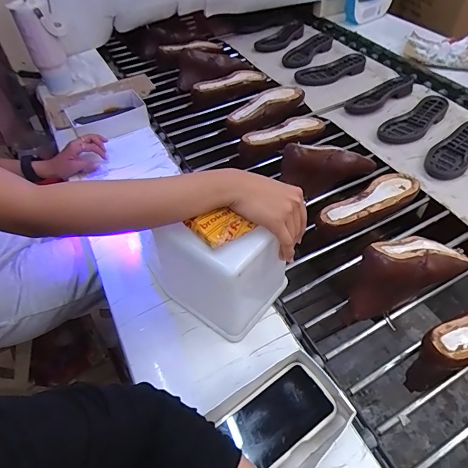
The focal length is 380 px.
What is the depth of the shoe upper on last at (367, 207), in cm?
74.2
